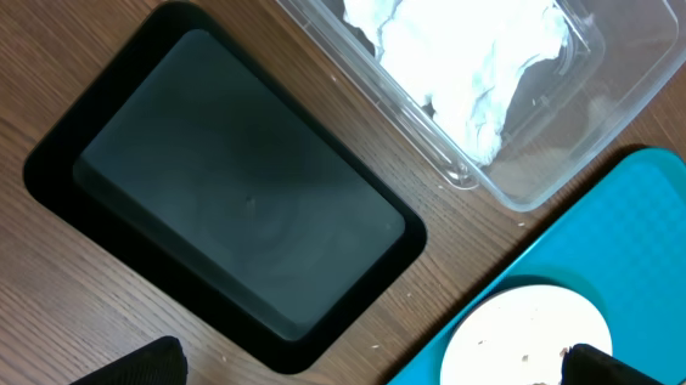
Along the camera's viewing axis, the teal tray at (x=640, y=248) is 42 cm out.
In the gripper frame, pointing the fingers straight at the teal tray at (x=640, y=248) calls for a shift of 28 cm to the right and 14 cm down.
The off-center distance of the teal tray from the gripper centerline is 28 cm to the right.
